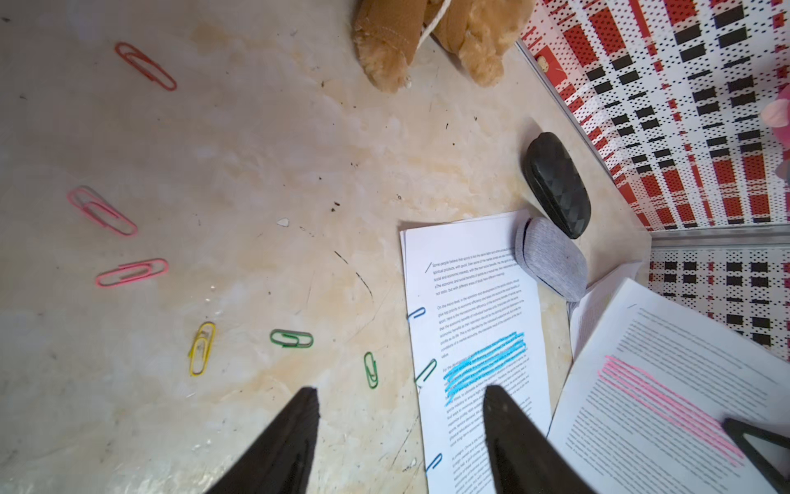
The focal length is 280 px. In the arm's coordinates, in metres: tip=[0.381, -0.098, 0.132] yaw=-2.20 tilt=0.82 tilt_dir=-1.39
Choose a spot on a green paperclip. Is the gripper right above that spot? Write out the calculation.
Green paperclip: pixel (286, 335)
Going straight down, the gripper lands at: (297, 336)
Offset right in the image ≈ -0.008 m
Offset up in the image ≈ 0.002 m
Image right, in the arm's axes = (cos(yaw), sin(yaw)) = (cos(-2.20), sin(-2.20)) = (-0.589, -0.808)
Image up, in the arm's axes = (-sin(yaw), cos(yaw)) = (0.808, -0.589)
Move = offset right × image right + offset up × image up = -0.008 × (-0.589, -0.808) + 0.002 × (0.808, -0.589) = (0.006, 0.005) m
Target = tip + move = (0.381, -0.098) + (0.006, 0.005) = (0.387, -0.093) m
Distance to move = √(0.006² + 0.005²) = 0.008 m
Lined up (within 0.02 m)? 0.008 < 0.02, so yes
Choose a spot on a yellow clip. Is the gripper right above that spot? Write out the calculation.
Yellow clip: pixel (204, 335)
Going straight down, the gripper lands at: (297, 336)
Offset right in the image ≈ -0.053 m
Offset up in the image ≈ 0.007 m
Image right, in the arm's axes = (cos(yaw), sin(yaw)) = (cos(-2.20), sin(-2.20)) = (-0.589, -0.808)
Image up, in the arm's axes = (-sin(yaw), cos(yaw)) = (0.808, -0.589)
Move = offset right × image right + offset up × image up = -0.053 × (-0.589, -0.808) + 0.007 × (0.808, -0.589) = (0.037, 0.039) m
Target = tip + move = (0.381, -0.098) + (0.037, 0.039) = (0.418, -0.059) m
Distance to move = √(0.037² + 0.039²) = 0.054 m
Lined up (within 0.02 m)? 0.054 ≥ 0.02, so no
